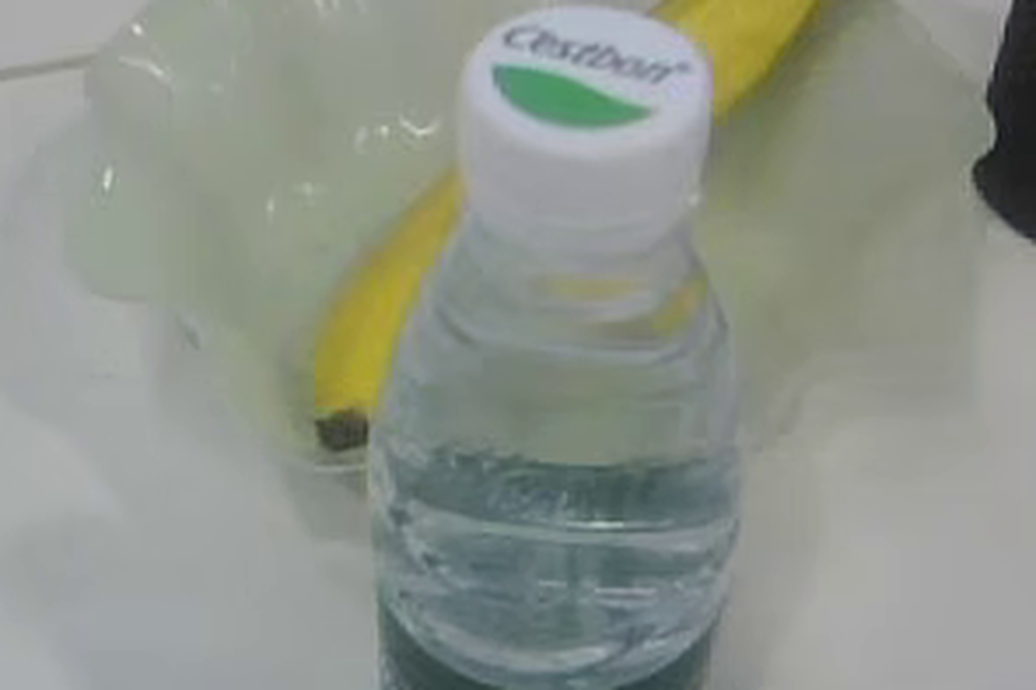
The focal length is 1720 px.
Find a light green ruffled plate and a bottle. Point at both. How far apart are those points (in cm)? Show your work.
Light green ruffled plate: at (274, 103), depth ≈ 45.3 cm
Bottle: at (554, 429), depth ≈ 24.0 cm
Difference across the image ≈ 10.4 cm
Depth difference = 45.3 − 24.0 = 21.3 cm
Distance = √(difference across the image² + depth difference²) = √(10.4² + 21.3²) = 23.7 cm
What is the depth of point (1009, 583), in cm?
38.2
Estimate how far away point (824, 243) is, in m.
0.43
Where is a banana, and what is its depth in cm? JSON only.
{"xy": [743, 15], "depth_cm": 43.0}
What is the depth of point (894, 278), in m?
0.39
